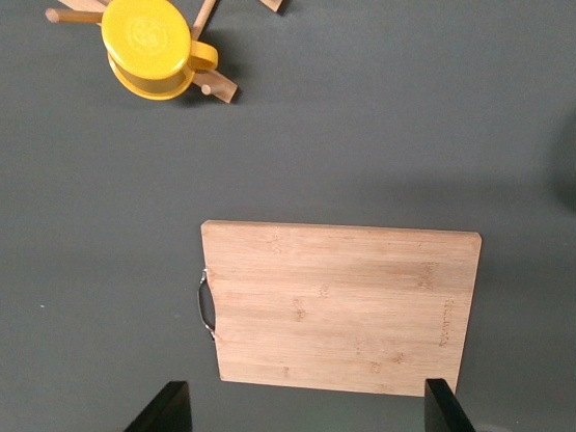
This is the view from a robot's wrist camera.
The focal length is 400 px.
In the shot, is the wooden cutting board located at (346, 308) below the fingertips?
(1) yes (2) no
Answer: 2
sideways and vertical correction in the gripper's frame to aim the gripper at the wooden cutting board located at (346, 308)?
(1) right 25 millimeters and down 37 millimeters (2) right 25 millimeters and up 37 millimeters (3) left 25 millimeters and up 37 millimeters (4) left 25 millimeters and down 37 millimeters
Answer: 1
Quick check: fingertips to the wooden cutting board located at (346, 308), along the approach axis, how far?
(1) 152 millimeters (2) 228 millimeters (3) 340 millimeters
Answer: 3
